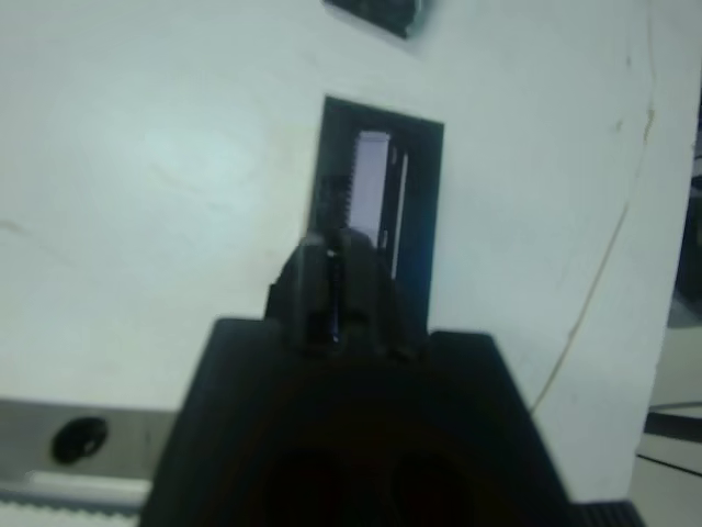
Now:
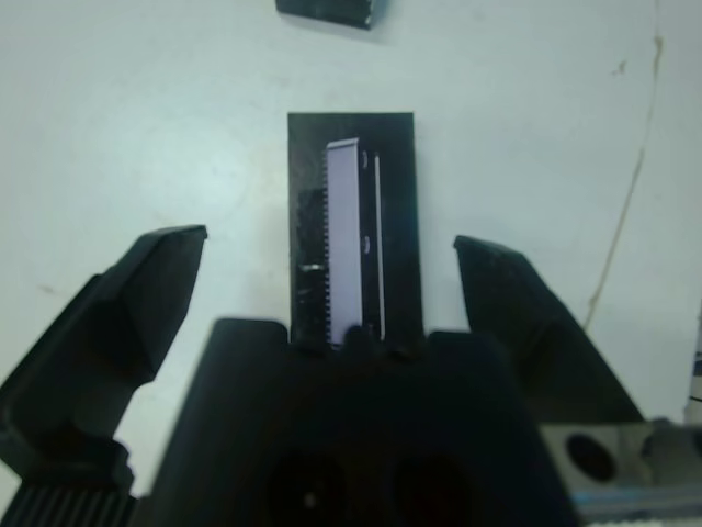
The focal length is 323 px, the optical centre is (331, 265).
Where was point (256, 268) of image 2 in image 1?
[259, 245]
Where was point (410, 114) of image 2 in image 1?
[441, 125]
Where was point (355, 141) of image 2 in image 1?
[388, 136]
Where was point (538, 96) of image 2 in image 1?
[545, 136]
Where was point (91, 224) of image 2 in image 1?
[83, 166]
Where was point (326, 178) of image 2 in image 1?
[353, 166]
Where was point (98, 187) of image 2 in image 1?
[99, 128]
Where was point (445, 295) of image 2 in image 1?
[442, 304]
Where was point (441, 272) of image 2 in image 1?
[441, 281]
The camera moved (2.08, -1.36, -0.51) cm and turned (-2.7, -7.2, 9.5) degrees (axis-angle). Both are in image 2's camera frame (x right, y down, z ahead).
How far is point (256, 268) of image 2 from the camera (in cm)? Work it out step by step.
In image 1: (259, 245)
Lens distortion: small
With the camera's turn undone = (259, 245) rotated by (2.7, 7.2, -9.5) degrees = (297, 239)
Parallax in x = 297 - 256 = 41 px
Pixels from centre = 297 - 331 = -34 px
Depth = (focal length * move right - pixels from centre * move ahead) / parallax = (323 * 2.08 - (-34) * (-0.51)) / 41 = (671.84 - 17.34) / 41 = 654.5 / 41 = 16.0 cm
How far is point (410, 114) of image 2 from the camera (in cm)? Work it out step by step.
In image 1: (441, 125)
Lens distortion: small
With the camera's turn undone = (441, 125) rotated by (2.7, 7.2, -9.5) degrees = (463, 78)
Parallax in x = 463 - 410 = 53 px
Pixels from centre = 463 - 331 = 132 px
Depth = (focal length * move right - pixels from centre * move ahead) / parallax = (323 * 2.08 - 132 * (-0.51)) / 53 = (671.84 - (-67.32)) / 53 = 739.16 / 53 = 13.9 cm
